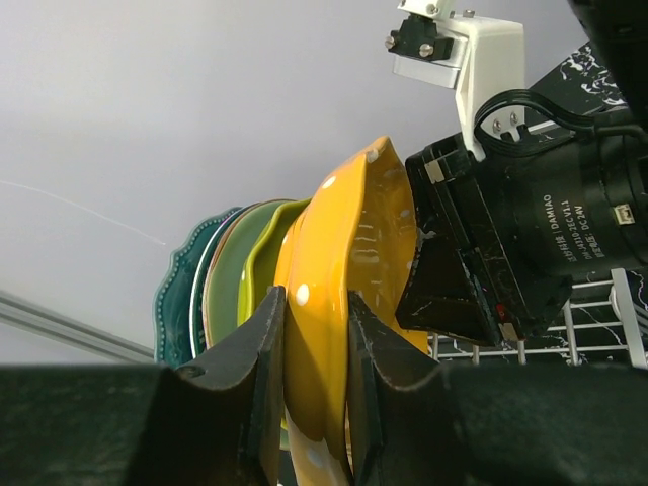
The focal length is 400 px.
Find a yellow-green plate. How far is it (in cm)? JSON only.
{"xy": [265, 253], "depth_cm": 25.8}
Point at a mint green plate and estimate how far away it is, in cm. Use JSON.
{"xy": [227, 265], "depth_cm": 26.3}
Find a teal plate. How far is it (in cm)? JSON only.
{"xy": [174, 294], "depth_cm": 28.8}
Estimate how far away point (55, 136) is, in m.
0.482
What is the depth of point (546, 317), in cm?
18.0
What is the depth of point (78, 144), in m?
0.496
